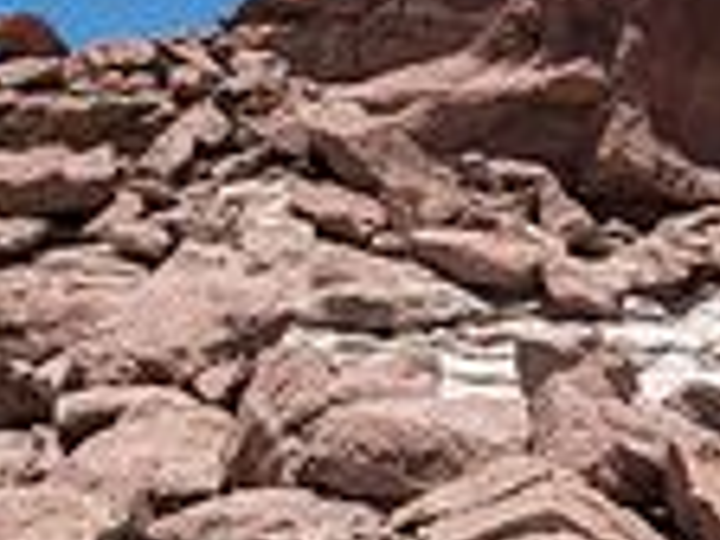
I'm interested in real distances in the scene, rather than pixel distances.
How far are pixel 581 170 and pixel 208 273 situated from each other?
11.7 ft

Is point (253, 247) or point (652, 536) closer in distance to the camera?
point (652, 536)

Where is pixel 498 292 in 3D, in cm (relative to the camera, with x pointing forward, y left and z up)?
(1902, -89, -14)

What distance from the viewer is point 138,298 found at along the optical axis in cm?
1880

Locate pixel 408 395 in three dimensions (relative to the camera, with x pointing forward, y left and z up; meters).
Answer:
(15.60, -0.26, -0.66)

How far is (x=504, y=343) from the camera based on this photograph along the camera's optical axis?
1823 centimetres

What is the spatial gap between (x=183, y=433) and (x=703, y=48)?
705 cm

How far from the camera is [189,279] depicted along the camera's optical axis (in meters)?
18.9

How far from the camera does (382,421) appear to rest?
14.7 meters

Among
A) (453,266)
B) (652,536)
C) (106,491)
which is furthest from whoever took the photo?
(453,266)

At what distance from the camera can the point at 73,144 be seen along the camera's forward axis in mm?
21377

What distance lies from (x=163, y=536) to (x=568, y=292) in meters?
4.74

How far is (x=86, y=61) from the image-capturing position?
2244cm

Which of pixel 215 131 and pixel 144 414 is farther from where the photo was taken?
pixel 215 131

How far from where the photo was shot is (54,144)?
2134 centimetres

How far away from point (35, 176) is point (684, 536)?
867cm

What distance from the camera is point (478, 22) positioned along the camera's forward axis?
71.9 ft

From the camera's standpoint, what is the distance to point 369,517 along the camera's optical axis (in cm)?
1409

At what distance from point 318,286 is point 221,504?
12.5ft

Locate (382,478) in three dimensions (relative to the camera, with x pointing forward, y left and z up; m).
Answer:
(14.48, -0.11, -1.02)

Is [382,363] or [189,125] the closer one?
[382,363]

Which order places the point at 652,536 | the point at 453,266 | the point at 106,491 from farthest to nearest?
the point at 453,266, the point at 106,491, the point at 652,536

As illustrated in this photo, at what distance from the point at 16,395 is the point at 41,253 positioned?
2204 millimetres
